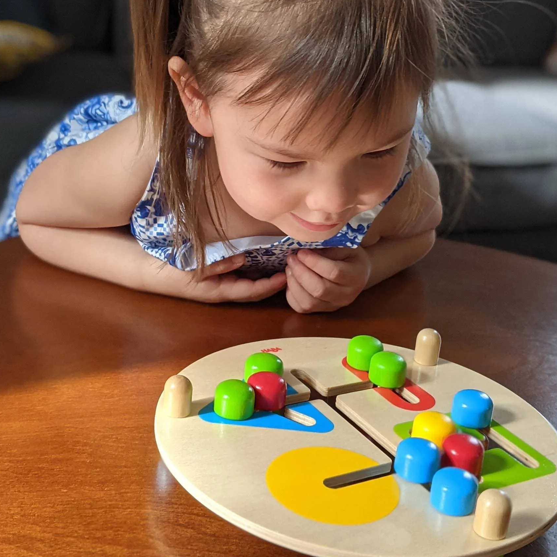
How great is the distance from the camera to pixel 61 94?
1560mm

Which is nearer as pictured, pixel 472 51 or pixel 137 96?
pixel 137 96

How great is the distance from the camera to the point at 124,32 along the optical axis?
192 centimetres

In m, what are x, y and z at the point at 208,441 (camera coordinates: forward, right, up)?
(0.52, -0.05, -0.11)

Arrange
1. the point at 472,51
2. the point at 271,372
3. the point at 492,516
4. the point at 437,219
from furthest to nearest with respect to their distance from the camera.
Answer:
1. the point at 472,51
2. the point at 437,219
3. the point at 271,372
4. the point at 492,516

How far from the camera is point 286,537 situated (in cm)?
44

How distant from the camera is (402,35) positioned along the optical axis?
1.95ft

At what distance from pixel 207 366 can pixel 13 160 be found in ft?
3.47

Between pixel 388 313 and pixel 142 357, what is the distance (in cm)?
26

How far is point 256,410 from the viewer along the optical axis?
1.86 feet

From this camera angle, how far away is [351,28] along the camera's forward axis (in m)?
0.58

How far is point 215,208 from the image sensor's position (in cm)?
85

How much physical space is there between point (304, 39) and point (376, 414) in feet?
0.91

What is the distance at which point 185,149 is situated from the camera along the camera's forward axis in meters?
0.79

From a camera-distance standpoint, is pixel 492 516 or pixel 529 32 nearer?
pixel 492 516

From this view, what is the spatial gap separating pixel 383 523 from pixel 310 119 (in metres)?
0.29

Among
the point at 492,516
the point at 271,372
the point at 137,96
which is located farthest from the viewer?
the point at 137,96

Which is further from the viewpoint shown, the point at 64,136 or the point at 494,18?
the point at 494,18

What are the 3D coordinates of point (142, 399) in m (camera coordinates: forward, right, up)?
(0.61, -0.10, -0.09)

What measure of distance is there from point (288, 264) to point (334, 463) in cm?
34

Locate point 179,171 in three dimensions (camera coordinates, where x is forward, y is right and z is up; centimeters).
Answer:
(80, -10, 11)

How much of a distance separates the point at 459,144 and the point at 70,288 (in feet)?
3.09

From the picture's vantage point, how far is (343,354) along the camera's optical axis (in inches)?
25.9
